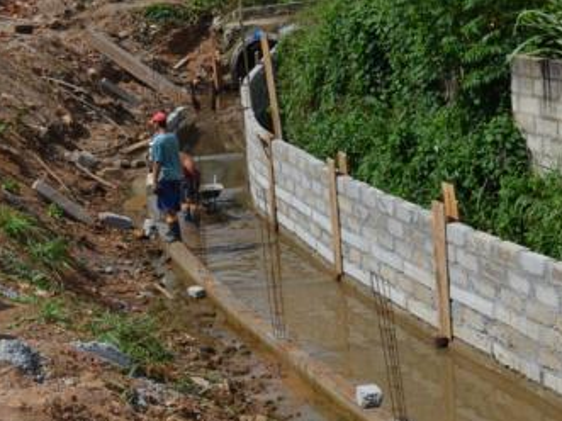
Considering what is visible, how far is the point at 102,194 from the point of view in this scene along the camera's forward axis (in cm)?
2081

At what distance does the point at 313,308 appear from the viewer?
48.2 feet

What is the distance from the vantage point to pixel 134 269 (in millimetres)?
16476

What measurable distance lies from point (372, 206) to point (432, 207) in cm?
137

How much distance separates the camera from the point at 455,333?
41.4 feet

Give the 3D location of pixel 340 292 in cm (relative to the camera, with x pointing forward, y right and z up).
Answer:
(1511, 69, -96)

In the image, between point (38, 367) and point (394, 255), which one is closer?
point (38, 367)

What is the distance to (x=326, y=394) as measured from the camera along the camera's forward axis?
38.5ft

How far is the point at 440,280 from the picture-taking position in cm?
1255

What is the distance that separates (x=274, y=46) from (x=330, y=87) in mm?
8680

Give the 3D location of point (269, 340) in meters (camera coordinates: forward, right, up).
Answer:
(13.17, -0.12, -1.31)

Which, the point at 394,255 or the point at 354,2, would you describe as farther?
the point at 354,2

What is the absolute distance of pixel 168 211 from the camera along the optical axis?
665 inches

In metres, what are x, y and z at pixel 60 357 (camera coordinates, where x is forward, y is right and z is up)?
(9.96, -1.68, -1.12)

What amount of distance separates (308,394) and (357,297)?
298 cm

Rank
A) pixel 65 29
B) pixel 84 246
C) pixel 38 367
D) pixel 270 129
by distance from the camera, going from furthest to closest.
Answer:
pixel 65 29 > pixel 270 129 > pixel 84 246 > pixel 38 367

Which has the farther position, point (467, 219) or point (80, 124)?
point (80, 124)

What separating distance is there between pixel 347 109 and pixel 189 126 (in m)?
9.32

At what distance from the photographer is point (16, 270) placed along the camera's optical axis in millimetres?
13251

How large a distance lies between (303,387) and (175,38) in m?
20.5

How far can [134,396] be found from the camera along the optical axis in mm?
9482

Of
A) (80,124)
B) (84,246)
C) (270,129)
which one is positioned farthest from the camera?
(80,124)

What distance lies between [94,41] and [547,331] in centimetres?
1995
